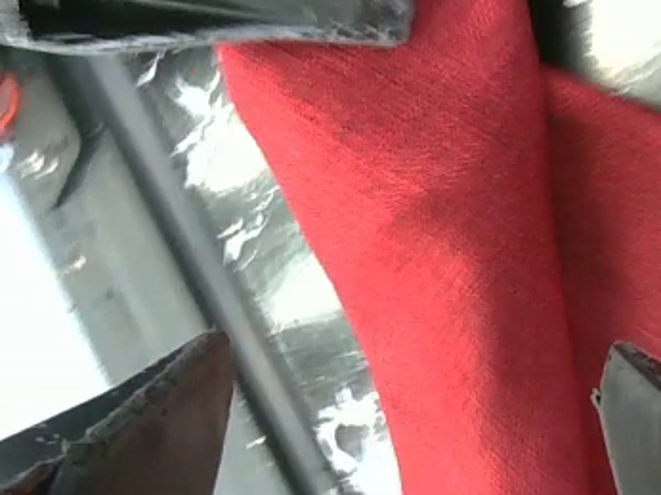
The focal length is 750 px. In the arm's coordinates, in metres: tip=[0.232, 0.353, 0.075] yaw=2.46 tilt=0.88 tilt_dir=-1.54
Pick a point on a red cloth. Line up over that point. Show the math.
Red cloth: pixel (509, 220)
Where the gripper would land: (477, 322)
Offset right in the picture ≈ 0.002 m
Offset up in the picture ≈ 0.022 m
Picture right, in the arm's axes = (cos(yaw), sin(yaw)) = (cos(2.46), sin(2.46)) = (-0.777, 0.630)
Picture up, in the arm's axes = (-sin(yaw), cos(yaw)) = (-0.630, -0.777)
Move = offset right × picture right + offset up × picture up = 0.002 × (-0.777, 0.630) + 0.022 × (-0.630, -0.777) = (-0.015, -0.016) m
New position = tip + move = (0.232, 0.353) + (-0.015, -0.016) = (0.217, 0.337) m
Length of the move = √((-0.015)² + (-0.016)²) = 0.022 m
Lined up before moving (within 0.02 m)? 0.022 ≥ 0.02, so no
